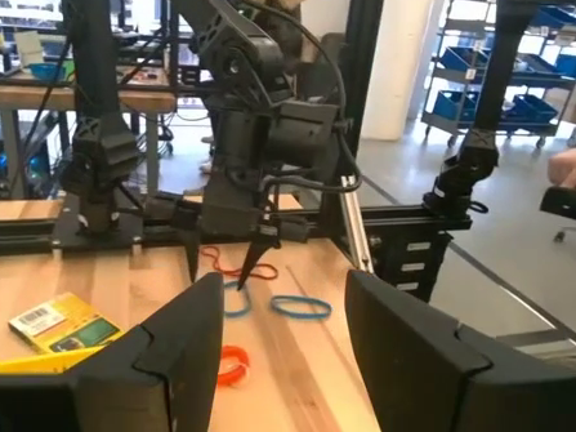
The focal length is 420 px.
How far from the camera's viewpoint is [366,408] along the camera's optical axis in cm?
39.2

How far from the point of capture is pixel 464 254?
2577 mm

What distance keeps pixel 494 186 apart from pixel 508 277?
5.518 ft

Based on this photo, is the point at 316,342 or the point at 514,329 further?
the point at 514,329

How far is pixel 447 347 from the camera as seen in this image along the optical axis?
68 millimetres

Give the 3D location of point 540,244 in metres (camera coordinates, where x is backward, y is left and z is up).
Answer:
(-2.848, -1.632, -0.185)

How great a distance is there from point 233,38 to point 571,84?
18.421ft

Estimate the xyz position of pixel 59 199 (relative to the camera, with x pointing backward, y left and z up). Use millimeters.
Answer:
(-713, 410, 30)

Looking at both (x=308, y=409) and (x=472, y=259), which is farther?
(x=472, y=259)

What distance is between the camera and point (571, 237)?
9.807ft

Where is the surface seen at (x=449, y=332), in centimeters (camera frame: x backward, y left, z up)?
(-7.4, -2.7, -2.0)

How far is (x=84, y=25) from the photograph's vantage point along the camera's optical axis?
46.5cm

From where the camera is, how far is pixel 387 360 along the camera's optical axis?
3.29 inches

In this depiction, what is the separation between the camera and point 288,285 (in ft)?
1.841

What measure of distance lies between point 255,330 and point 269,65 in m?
0.285

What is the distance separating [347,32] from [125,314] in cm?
46.6

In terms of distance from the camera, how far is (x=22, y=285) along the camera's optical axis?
0.485m

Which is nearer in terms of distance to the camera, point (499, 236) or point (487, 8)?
point (499, 236)

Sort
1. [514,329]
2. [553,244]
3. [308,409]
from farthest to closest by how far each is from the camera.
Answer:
[553,244]
[514,329]
[308,409]

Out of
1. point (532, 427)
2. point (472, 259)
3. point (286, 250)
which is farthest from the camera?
point (472, 259)

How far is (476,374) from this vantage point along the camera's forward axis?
0.198 feet

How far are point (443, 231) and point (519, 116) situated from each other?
187.16 inches

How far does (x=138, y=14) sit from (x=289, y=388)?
3.096m
